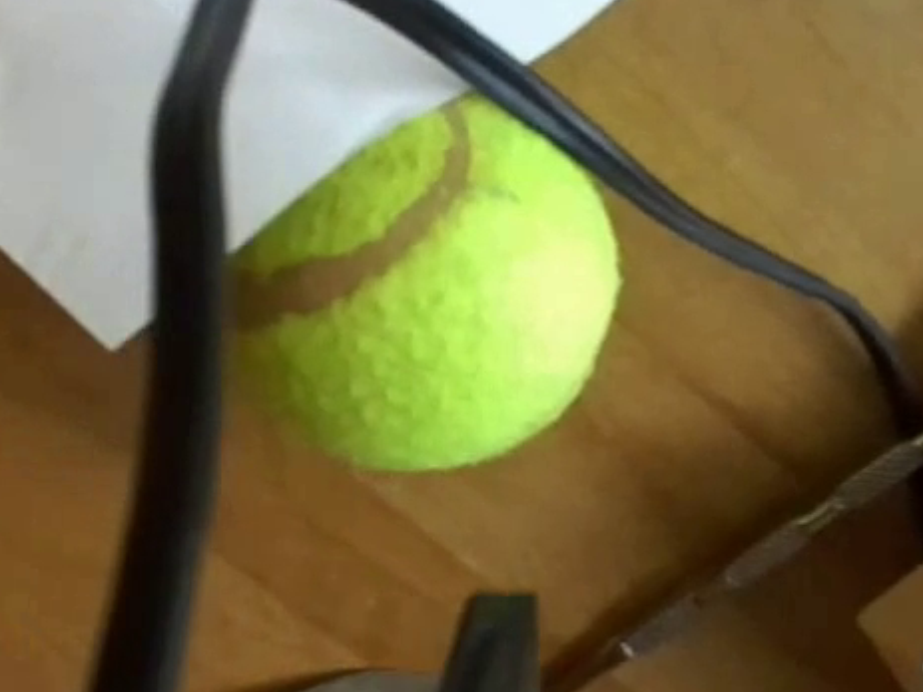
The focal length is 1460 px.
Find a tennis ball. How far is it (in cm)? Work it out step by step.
Position in the image: (427, 278)
Edge pixels: (281, 418), (590, 186)
Span in pixels = √((590 − 281)² + (418 − 186)²) = 386 px
Physical span ≈ 5.9 cm
Distance from the camera = focal length × physical span / span in pixels = 1460 × 5.9 / 386 = 22.3 cm
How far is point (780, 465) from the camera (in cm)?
28.8
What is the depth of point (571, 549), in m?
0.296
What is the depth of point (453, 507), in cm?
29.2
